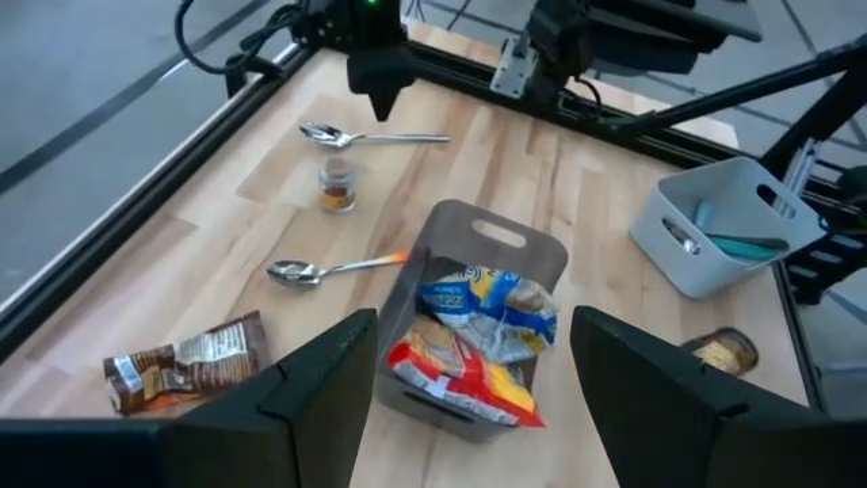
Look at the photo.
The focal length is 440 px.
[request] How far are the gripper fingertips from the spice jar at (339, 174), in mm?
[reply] 387
